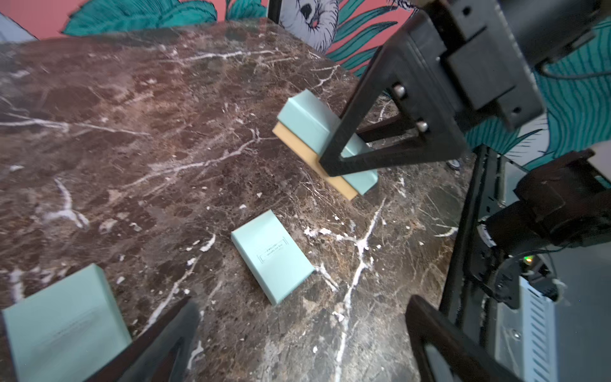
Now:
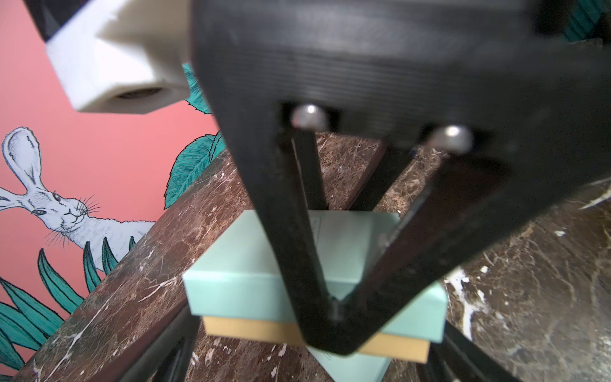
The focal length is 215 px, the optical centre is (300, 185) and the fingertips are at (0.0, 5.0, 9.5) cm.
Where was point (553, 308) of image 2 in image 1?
[403, 279]
